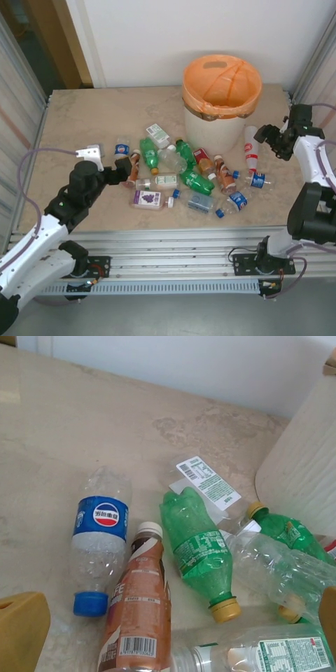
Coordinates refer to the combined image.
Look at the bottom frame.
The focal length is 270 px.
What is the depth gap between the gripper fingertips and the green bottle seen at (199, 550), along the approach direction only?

17 centimeters from the fingertips.

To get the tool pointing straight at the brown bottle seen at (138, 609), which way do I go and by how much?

Move the gripper 4 centimeters to the left and 11 centimeters down.

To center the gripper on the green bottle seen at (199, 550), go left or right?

Right, no doubt.

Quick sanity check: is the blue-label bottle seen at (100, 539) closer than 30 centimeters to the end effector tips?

yep

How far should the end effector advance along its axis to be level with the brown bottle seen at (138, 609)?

10 centimeters more.

